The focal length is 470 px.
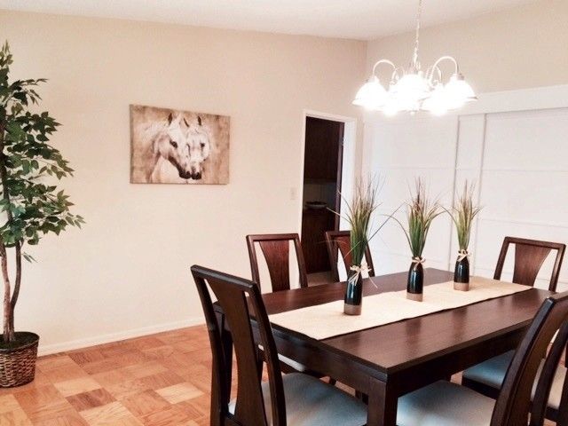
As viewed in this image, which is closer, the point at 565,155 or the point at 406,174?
the point at 565,155

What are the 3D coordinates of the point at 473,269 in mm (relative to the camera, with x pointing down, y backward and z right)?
(512, -4258, 1723)

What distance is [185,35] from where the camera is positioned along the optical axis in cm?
364

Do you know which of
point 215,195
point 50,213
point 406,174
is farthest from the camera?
point 406,174

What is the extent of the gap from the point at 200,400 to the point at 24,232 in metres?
1.35

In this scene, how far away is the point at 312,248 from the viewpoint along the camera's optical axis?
19.8 feet

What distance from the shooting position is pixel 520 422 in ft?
5.13

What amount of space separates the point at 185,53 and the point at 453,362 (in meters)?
3.02

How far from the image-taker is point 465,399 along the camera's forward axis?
5.79ft

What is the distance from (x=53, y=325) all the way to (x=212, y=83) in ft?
7.15

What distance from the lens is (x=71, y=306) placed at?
329cm

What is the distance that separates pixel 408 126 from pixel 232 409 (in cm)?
367

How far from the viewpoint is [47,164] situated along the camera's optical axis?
277cm

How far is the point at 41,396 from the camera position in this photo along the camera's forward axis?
2613 mm

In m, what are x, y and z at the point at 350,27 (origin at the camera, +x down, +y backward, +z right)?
(-1.67, -4.20, 0.59)

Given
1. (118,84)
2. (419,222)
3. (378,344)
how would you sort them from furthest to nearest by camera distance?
(118,84), (419,222), (378,344)

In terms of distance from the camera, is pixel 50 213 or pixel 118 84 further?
pixel 118 84

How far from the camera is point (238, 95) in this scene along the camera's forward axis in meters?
4.02

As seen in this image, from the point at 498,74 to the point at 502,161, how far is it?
0.74 m

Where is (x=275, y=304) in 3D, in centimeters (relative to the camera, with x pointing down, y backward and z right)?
(40, -204, -4)

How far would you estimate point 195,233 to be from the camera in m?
3.88

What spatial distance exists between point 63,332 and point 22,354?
59 cm

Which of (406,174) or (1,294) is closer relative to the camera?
(1,294)
